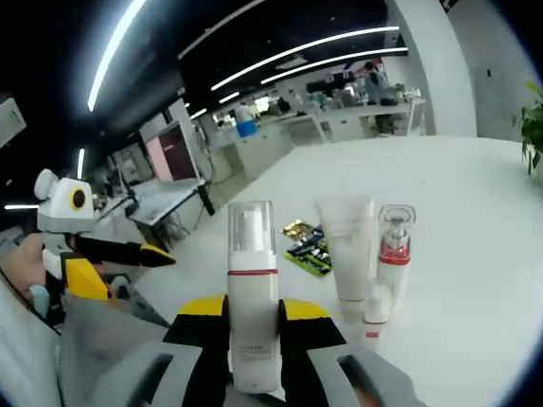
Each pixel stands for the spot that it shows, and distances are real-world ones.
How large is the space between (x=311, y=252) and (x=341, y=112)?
292.5cm

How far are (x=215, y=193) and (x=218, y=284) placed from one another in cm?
321.5

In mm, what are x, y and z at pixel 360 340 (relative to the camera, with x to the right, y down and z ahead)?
(126, 182, 205)

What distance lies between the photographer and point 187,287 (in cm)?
41.0

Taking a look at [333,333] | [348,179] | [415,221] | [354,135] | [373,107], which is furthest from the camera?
[373,107]

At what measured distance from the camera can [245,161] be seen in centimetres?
320.2

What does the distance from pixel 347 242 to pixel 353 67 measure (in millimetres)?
5282

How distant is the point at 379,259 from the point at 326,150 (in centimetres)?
94.4

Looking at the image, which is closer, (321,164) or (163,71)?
(163,71)

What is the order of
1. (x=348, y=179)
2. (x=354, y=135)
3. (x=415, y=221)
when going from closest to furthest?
(x=415, y=221)
(x=348, y=179)
(x=354, y=135)

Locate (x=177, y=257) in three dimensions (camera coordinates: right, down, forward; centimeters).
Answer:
(-28.1, 16.3, 54.0)

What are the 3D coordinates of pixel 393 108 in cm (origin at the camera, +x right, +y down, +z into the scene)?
(164.1, -126.7, 210.1)

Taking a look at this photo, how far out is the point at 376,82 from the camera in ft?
10.15

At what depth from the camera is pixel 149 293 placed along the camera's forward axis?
417mm

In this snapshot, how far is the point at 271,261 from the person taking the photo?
0.11 m

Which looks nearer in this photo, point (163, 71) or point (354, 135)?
point (163, 71)

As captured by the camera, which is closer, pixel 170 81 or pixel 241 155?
pixel 170 81

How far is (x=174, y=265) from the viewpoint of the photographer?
1.667 feet

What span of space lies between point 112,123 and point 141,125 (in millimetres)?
262

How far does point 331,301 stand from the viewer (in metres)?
0.28

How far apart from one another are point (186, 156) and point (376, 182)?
64.6 cm

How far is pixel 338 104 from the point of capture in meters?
3.90

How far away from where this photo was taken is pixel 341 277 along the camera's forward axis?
225 mm
